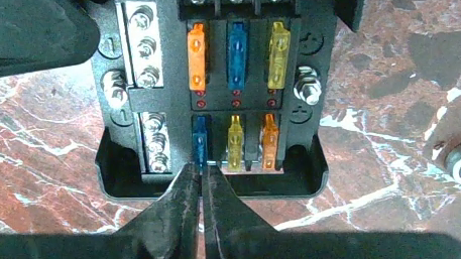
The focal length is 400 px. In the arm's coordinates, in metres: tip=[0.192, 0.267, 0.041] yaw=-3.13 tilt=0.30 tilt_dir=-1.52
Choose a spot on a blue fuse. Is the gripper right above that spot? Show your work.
Blue fuse: pixel (238, 39)
Going straight down, the gripper lands at: (192, 124)
Gap right in the image ≈ 0.017 m
Gap up in the image ≈ 0.052 m
Image right, in the arm's axes = (cos(yaw), sin(yaw)) = (cos(-3.13), sin(-3.13)) = (-1.000, -0.012)
Image up, in the arm's axes = (-sin(yaw), cos(yaw)) = (0.012, -1.000)
Move = gap right × image right + gap up × image up = 0.017 × (-1.000, -0.012) + 0.052 × (0.012, -1.000) = (-0.016, -0.052) m
Target = tip + move = (0.192, 0.267) + (-0.016, -0.052) = (0.176, 0.215) m
Distance to move = √((-0.016)² + (-0.052)²) = 0.054 m
Lined up (within 0.02 m)? 0.054 ≥ 0.02, so no
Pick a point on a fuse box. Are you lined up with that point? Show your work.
Fuse box: pixel (212, 58)
Going straight down, the gripper lands at: (192, 124)
Gap right in the image ≈ 0.009 m
Gap up in the image ≈ 0.044 m
Image right, in the arm's axes = (cos(yaw), sin(yaw)) = (cos(-3.13), sin(-3.13)) = (-1.000, -0.012)
Image up, in the arm's axes = (-sin(yaw), cos(yaw)) = (0.012, -1.000)
Move = gap right × image right + gap up × image up = 0.009 × (-1.000, -0.012) + 0.044 × (0.012, -1.000) = (-0.008, -0.044) m
Target = tip + move = (0.192, 0.267) + (-0.008, -0.044) = (0.184, 0.223) m
Distance to move = √((-0.008)² + (-0.044)²) = 0.045 m
Lined up (within 0.02 m)? 0.045 ≥ 0.02, so no
